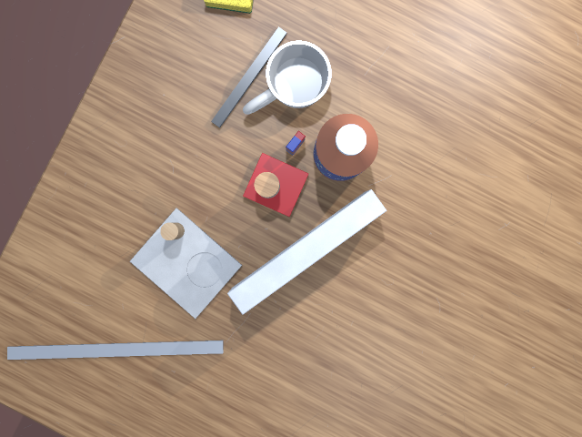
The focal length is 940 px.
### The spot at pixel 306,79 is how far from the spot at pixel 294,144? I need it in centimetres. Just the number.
9.8

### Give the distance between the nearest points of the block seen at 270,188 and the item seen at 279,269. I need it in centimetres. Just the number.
2.8

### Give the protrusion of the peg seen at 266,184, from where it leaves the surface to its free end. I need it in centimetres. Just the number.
5.9

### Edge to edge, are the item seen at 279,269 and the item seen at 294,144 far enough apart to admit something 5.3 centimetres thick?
yep

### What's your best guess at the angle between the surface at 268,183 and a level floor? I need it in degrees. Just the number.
0

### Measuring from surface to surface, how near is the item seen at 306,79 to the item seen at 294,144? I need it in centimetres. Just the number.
2.6

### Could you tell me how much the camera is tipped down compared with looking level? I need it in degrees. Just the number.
90

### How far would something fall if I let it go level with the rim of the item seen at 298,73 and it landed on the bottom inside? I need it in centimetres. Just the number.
6.0

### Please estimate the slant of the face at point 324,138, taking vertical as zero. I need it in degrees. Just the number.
25

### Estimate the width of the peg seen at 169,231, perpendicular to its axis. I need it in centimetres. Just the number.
2.0

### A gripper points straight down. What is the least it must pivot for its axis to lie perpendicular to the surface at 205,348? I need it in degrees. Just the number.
0

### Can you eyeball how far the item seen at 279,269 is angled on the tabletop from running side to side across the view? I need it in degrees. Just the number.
36

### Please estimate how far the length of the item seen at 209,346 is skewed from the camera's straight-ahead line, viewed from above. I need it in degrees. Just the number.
90

